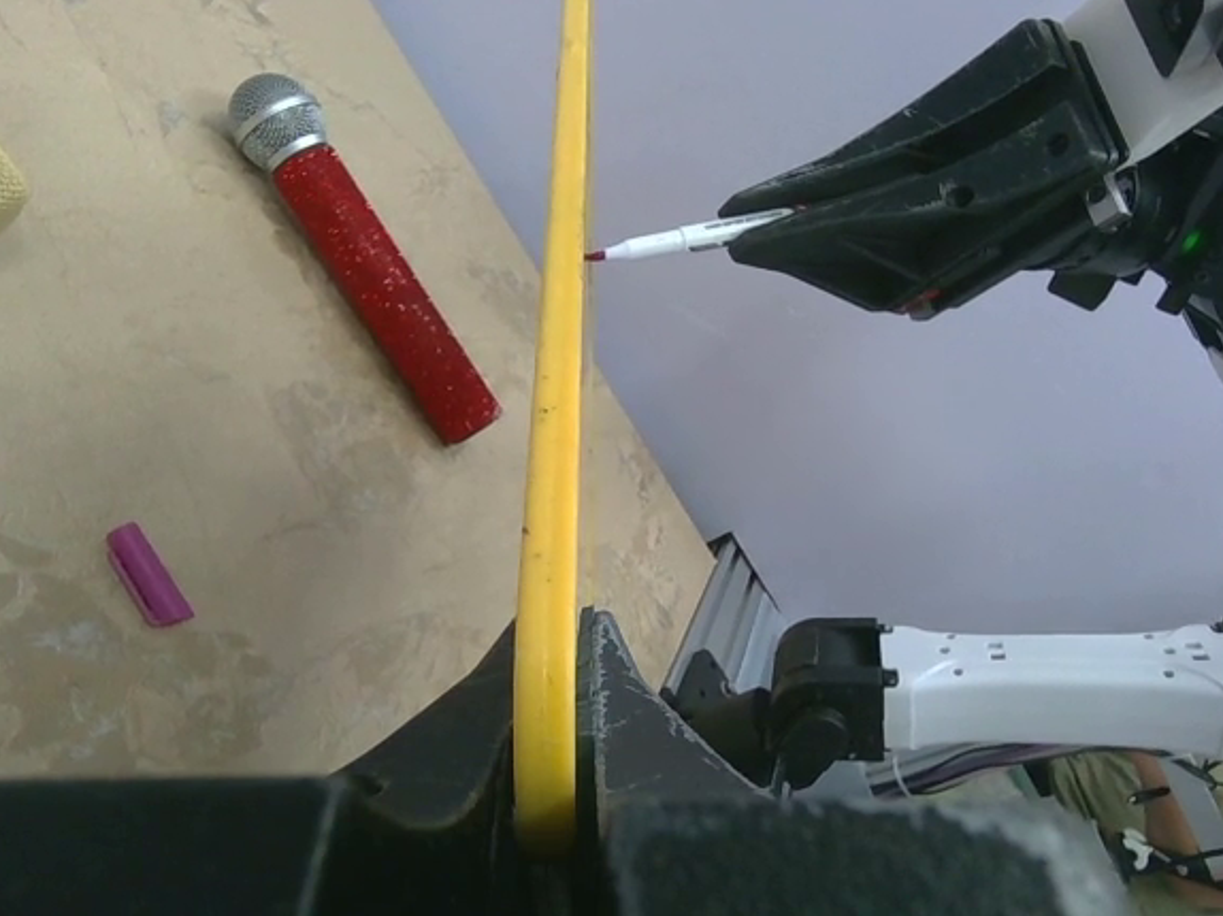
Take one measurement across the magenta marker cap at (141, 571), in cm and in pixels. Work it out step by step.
Actual size ≈ 4.2 cm
Edges: (115, 528), (176, 626)
Apparent size = √((176 - 115)² + (626 - 528)²) = 115 px
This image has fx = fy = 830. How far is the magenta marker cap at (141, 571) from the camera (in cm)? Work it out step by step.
Distance = focal length × actual size / apparent size = 830 × 4.2 / 115 = 30.3 cm
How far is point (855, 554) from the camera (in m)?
0.802
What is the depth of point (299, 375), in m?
0.430
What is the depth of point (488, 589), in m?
0.484
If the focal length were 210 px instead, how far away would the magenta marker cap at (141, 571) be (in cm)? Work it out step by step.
Distance = focal length × actual size / apparent size = 210 × 4.2 / 115 = 7.7 cm
